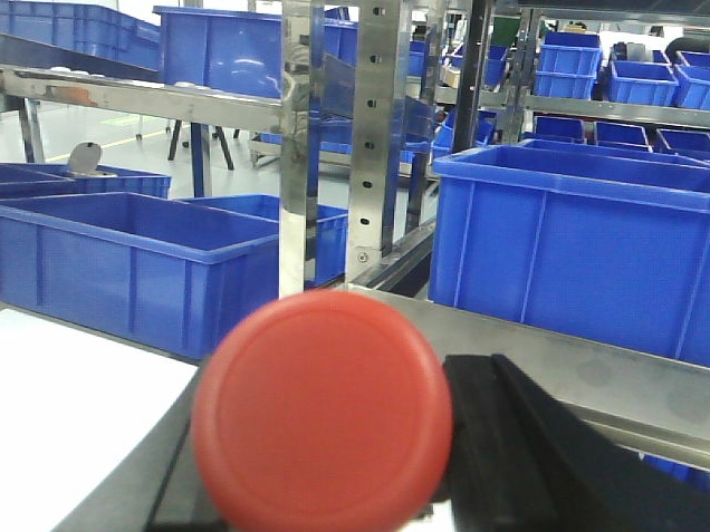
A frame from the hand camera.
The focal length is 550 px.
Prompt: Tell me which of the spot at pixel (180, 369) and the red button near (322, 405) sits nearer to the lens.
1. the red button near (322, 405) 2. the spot at pixel (180, 369)
Response: 1

Prompt: The spot at pixel (97, 305) or the spot at pixel (178, 509), which one's closer?
1. the spot at pixel (97, 305) 2. the spot at pixel (178, 509)
Response: 2

Prompt: Camera distance of the spot at pixel (268, 396)?
1. 84mm 2. 182mm 3. 860mm 4. 396mm
Response: 1

Prompt: Which one is deeper in the image, the spot at pixel (32, 292) or the spot at pixel (305, 424)?
1. the spot at pixel (305, 424) 2. the spot at pixel (32, 292)
Response: 2

Prompt: What depth does the camera see the spot at pixel (252, 26) at?
1. 1910mm 2. 3448mm 3. 6224mm 4. 1058mm
Response: 4

Prompt: Measure the straight-line distance from the spot at pixel (252, 26) to the red button near (322, 405).
1. 1105mm 2. 1563mm
Response: 1

Prompt: What's the distance between the spot at pixel (178, 509) and the spot at pixel (268, 396), in mm?
Response: 19mm

